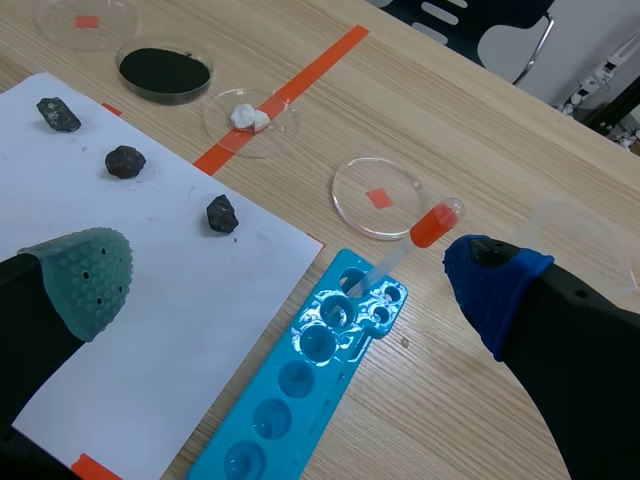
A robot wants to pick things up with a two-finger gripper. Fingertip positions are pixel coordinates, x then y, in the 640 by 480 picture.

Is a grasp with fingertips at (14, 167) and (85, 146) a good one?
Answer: No

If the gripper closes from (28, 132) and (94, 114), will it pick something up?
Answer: Yes

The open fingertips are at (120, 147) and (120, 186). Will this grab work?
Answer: Yes

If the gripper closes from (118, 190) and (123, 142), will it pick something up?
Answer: Yes

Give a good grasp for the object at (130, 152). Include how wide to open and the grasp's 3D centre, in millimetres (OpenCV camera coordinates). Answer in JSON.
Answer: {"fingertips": [[121, 141], [134, 193]], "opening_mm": 54, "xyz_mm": [-160, -58, 313]}

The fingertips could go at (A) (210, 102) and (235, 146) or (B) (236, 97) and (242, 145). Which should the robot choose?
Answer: B

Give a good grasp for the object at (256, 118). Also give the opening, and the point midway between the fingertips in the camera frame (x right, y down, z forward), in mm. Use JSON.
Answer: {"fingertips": [[239, 100], [257, 144]], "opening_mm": 58, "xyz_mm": [-74, -111, 372]}

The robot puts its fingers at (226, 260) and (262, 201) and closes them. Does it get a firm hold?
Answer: No

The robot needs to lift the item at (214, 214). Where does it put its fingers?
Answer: [[193, 229], [244, 210]]

